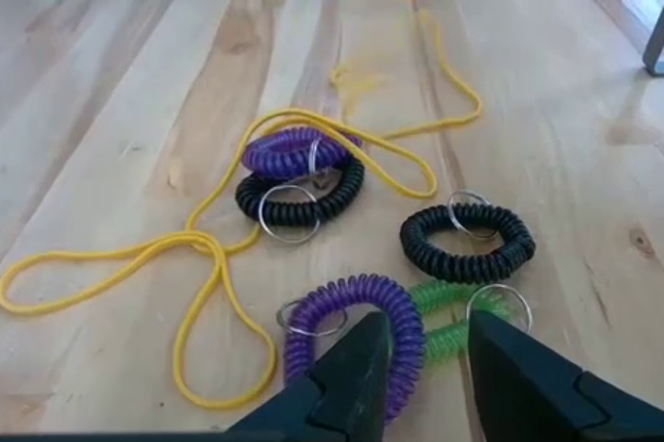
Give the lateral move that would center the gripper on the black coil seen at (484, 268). It's 2.2 cm to the right.
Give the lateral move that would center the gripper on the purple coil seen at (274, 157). It's 6.0 cm to the left.
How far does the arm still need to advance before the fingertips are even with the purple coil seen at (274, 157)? Roughly 10.3 cm ahead of the tips.
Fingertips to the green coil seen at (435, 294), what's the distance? Looks like 6.0 cm.
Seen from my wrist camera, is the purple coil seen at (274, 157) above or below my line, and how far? 2.7 cm up in the tool frame.
